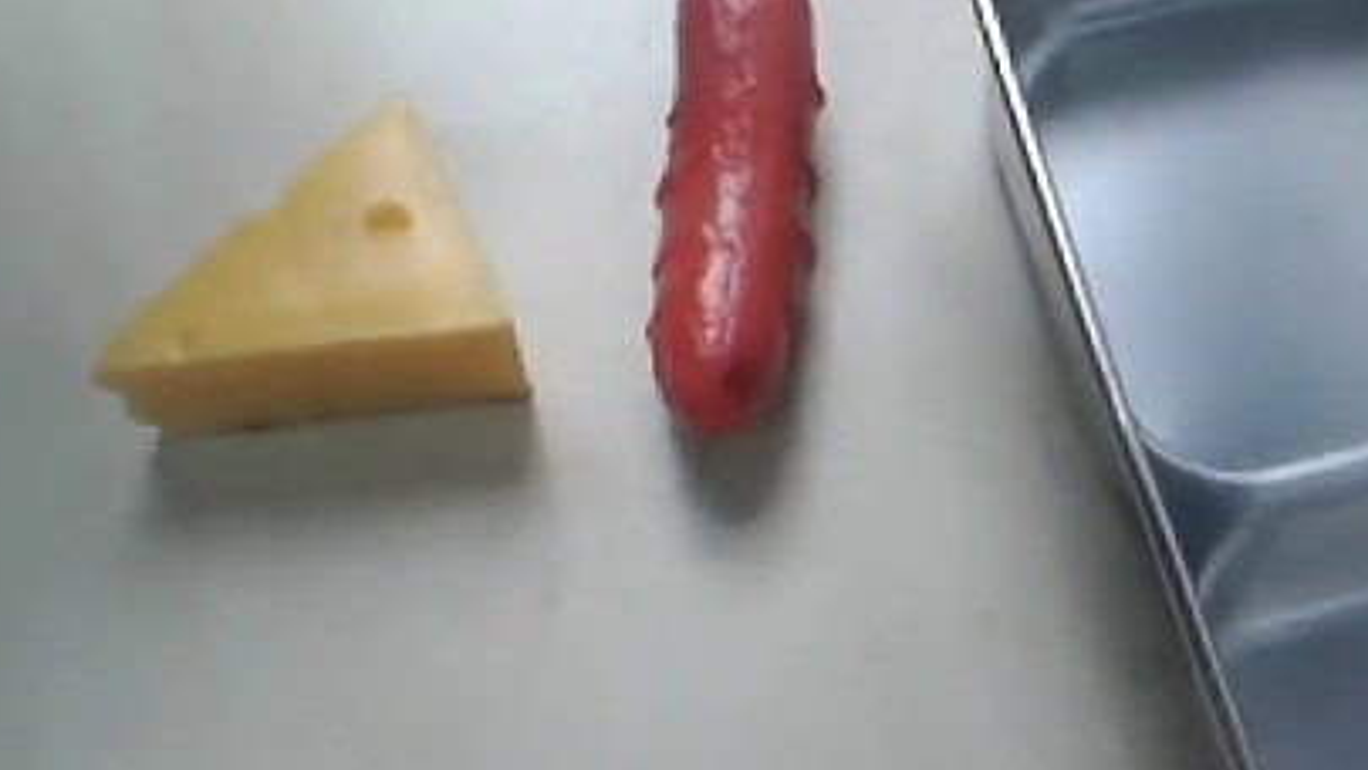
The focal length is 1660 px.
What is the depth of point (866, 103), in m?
0.34
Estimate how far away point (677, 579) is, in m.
0.31
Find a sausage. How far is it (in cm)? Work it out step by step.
Location: (734, 187)
Edges: (660, 189), (815, 197)
Apparent size = sqrt((815 - 660)^2 + (197 - 189)^2) = 155 px
Physical size ≈ 3.0 cm
Depth = focal length * physical size / apparent size = 1660 * 3.0 / 155 = 32.1 cm
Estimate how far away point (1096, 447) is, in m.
0.32
